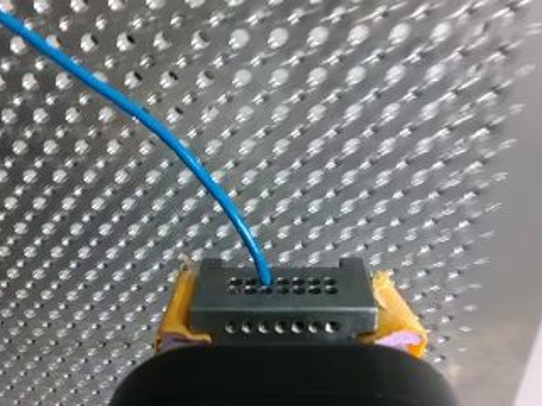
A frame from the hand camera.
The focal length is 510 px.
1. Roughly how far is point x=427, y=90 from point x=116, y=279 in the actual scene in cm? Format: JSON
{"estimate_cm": 24.5}
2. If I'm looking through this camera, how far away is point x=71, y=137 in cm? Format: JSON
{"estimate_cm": 30.6}
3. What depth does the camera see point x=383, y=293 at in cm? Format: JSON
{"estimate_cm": 12.2}
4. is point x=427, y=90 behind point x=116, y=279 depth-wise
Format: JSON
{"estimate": false}
